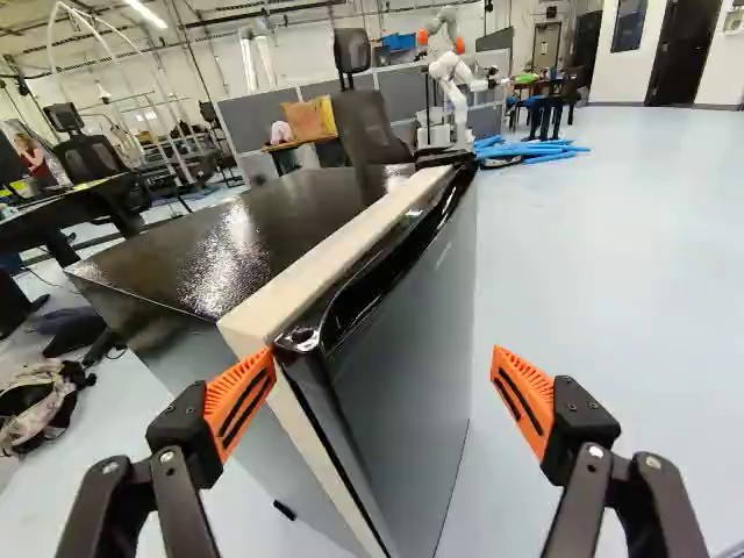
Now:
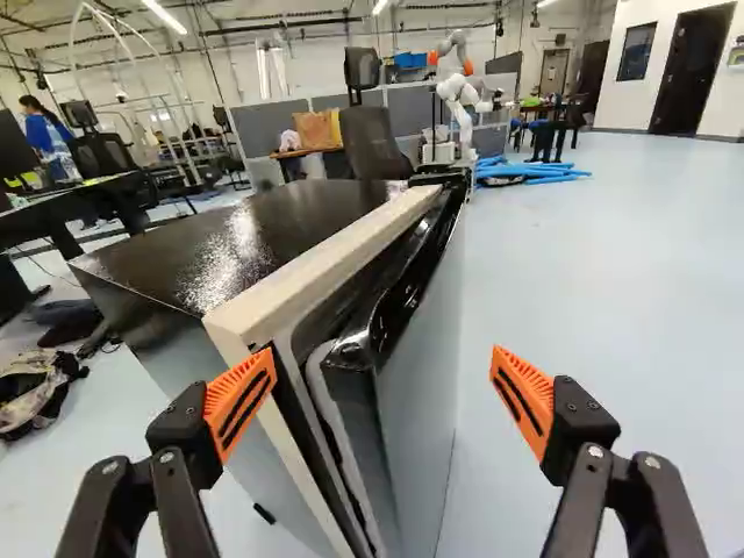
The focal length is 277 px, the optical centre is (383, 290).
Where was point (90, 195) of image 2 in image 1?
[81, 201]
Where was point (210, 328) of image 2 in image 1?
[226, 331]
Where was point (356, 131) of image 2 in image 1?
[349, 118]
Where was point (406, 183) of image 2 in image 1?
[412, 166]
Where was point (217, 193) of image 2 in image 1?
[211, 191]
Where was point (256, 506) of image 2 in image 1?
[275, 503]
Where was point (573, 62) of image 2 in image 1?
[566, 34]
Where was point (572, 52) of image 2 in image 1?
[564, 25]
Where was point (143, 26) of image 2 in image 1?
[122, 22]
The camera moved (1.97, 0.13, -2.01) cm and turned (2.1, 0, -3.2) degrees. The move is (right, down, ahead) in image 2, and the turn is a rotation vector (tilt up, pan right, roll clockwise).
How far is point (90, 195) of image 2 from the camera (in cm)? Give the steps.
Same point in image 1: (81, 201)
Lens distortion: too large to triangulate
Depth ≈ 146.3 cm
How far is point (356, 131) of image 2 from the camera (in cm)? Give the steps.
Same point in image 1: (349, 118)
Lens distortion: small
With the camera's turn undone = (349, 118) rotated by (-2.1, 0, 3.2) degrees = (359, 130)
Parallax in x = 359 − 356 = 3 px, too small to triangulate
Depth ≈ 148.4 cm
